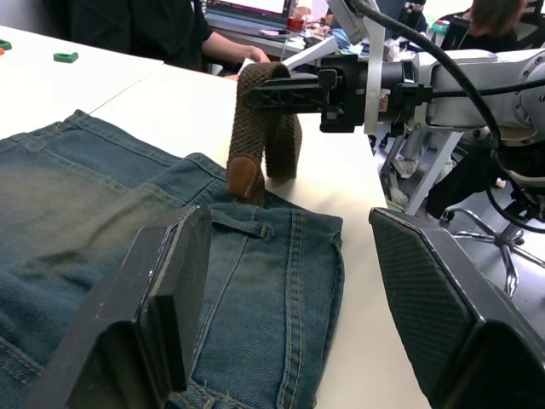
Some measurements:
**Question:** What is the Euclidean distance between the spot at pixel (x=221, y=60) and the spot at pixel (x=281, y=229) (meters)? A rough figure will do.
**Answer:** 0.96

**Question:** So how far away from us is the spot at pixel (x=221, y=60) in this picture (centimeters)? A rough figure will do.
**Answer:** 110

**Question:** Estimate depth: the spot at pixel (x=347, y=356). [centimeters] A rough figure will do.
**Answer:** 24

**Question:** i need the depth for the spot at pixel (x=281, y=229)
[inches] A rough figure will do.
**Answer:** 12

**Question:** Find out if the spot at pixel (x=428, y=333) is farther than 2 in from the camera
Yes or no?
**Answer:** Yes.

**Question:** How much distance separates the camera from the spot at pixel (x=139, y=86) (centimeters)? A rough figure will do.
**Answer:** 56

